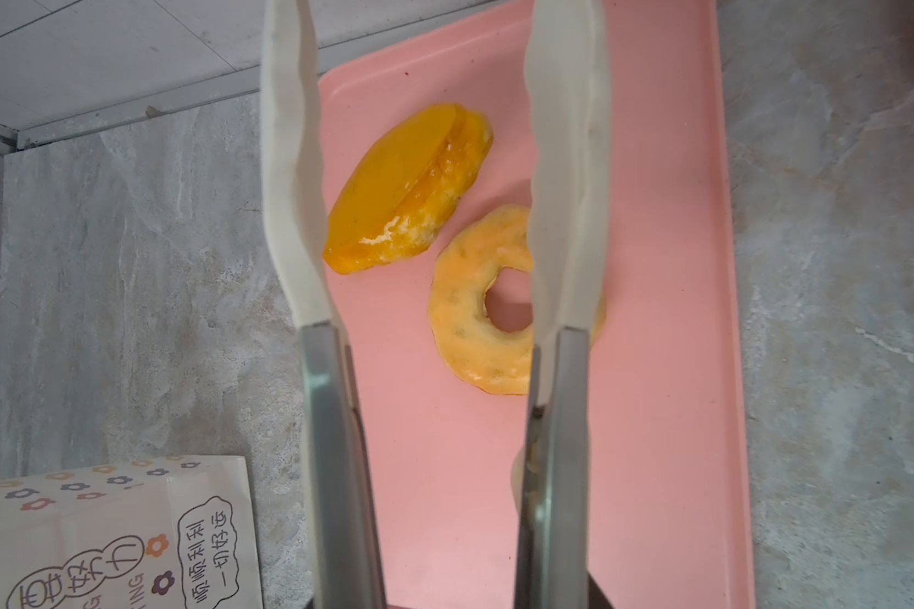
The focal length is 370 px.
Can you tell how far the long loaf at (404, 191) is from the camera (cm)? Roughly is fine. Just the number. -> 20
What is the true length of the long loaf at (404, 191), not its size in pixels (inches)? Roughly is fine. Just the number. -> 5
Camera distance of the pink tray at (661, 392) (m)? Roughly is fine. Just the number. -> 0.21
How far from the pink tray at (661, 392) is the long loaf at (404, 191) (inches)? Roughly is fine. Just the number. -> 7
